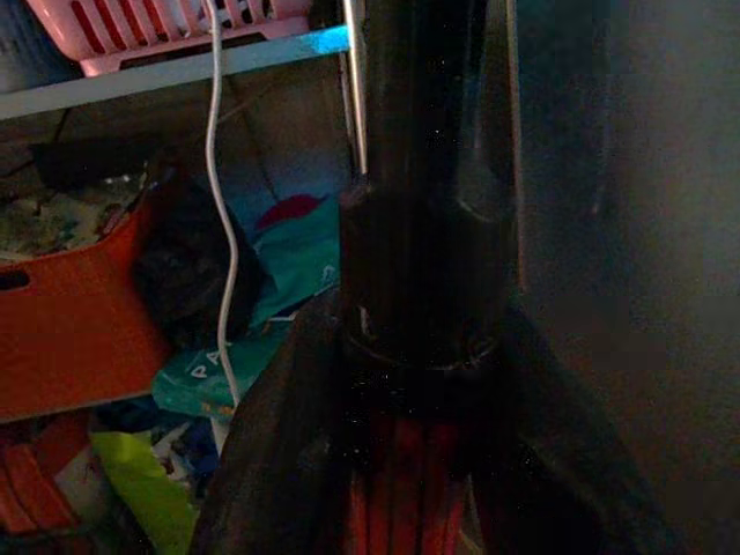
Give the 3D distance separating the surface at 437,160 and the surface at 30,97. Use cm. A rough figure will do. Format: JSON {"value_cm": 51}
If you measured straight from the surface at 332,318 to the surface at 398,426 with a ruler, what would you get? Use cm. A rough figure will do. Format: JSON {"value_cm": 2}
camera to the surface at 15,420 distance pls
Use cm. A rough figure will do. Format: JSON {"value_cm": 61}
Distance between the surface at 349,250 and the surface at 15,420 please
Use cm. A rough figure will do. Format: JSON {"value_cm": 75}
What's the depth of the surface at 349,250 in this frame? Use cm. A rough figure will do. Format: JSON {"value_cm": 6}
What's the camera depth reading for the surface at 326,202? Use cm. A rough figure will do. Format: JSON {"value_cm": 75}
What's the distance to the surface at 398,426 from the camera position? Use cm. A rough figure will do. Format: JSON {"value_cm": 7}
